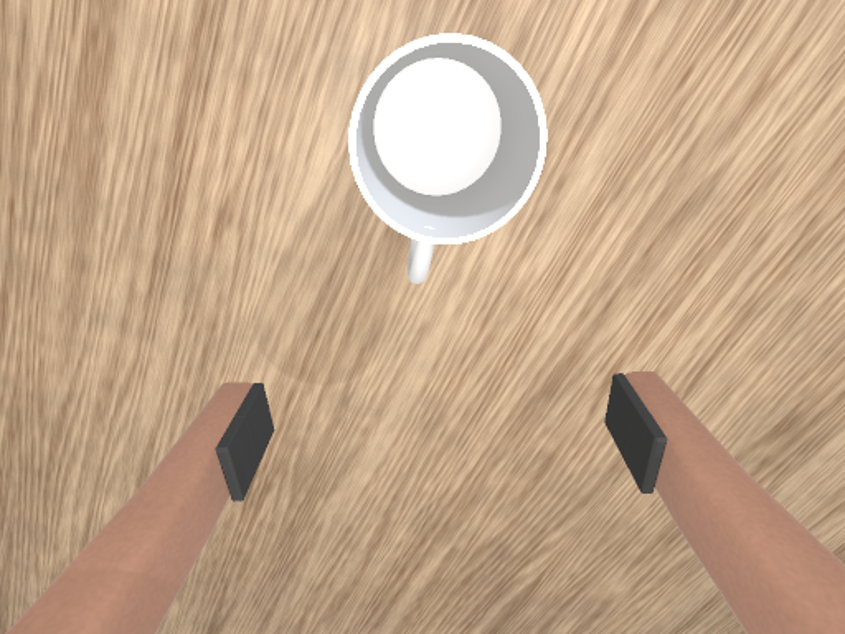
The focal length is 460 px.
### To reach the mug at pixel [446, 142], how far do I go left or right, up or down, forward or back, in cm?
Along the gripper's own axes, the mug at pixel [446, 142] is offset from the fingertips by 1 centimeter right, 3 centimeters up and 23 centimeters forward.

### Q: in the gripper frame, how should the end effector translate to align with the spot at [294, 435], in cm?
Aligning the claw with the spot at [294, 435] in the tool frame takes 12 centimeters left and 21 centimeters down.

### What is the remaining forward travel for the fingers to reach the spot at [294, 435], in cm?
The axial distance from the jaws to the spot at [294, 435] is 23 centimeters.

